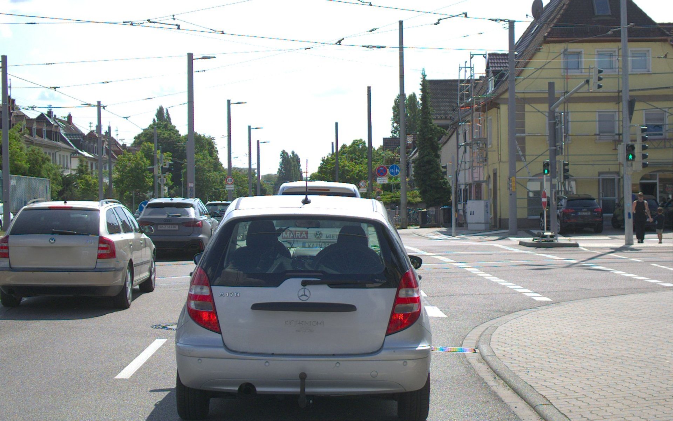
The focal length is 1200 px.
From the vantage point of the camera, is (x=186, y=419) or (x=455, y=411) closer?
(x=186, y=419)

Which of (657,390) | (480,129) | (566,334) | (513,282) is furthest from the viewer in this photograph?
(480,129)

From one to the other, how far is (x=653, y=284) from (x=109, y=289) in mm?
10954

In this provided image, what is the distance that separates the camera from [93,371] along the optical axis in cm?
1079

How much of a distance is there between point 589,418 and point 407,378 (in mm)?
1708

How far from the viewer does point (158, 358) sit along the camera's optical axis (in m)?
11.7

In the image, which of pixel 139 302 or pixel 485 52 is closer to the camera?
pixel 139 302

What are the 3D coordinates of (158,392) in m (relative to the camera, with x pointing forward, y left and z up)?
(9.66, 1.42, -1.49)

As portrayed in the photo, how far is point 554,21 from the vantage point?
205ft

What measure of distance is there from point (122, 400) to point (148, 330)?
4705 mm

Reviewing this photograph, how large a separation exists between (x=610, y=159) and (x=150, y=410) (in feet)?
165

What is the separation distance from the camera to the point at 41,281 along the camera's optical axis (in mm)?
15022

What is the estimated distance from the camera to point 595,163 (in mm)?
56814

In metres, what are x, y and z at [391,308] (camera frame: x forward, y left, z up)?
(7.62, -0.36, -0.64)

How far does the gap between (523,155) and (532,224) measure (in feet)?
20.2

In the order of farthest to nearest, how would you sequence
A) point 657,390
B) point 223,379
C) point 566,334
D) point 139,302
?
point 139,302 > point 566,334 > point 657,390 > point 223,379

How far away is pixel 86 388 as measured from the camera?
986 cm

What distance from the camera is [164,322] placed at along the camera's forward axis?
48.5 feet

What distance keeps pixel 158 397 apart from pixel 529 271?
16237 millimetres

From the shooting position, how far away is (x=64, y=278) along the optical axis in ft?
49.2

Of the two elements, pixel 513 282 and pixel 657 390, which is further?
pixel 513 282

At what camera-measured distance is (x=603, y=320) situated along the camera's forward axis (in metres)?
15.6

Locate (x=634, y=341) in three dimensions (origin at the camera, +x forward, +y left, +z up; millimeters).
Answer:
(13108, -3278, -1463)
